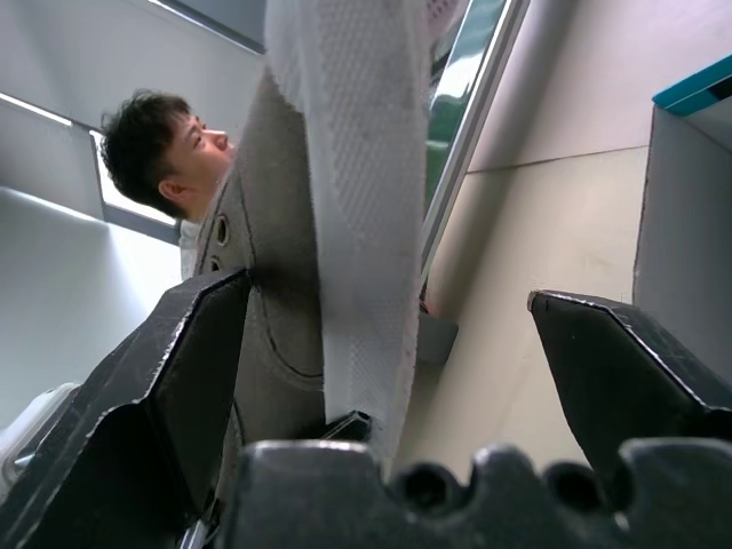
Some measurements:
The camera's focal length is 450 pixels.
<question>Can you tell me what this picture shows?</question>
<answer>A tilted close-up past black gripper jaws shows a grey fabric-like item with metal eyelets beside a strip of white textured material, with a dark-haired person in the background.</answer>
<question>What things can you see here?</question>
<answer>Black gripper jaws, a grey canvas-like item with eyelets, white textured material, a person, a pale surface</answer>
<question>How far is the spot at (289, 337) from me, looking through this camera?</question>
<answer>105 mm</answer>
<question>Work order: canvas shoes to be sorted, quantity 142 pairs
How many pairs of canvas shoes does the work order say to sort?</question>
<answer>The work order lists 142 pairs of canvas shoes.</answer>
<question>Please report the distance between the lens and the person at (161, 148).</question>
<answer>849 mm</answer>
